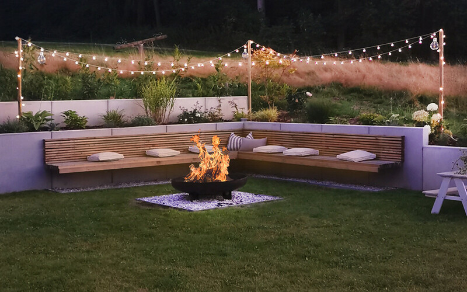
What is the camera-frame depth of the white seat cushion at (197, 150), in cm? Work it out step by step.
Opposite edges: (187, 150), (212, 148)
Physical span across the view: about 38.1 cm
Span in pixels = sqrt((212 - 187)^2 + (150 - 148)^2) = 25 px
Focal length: about 600 px
Depth = focal length * physical span / span in pixels = 600 * 38.1 / 25 = 914.4 cm
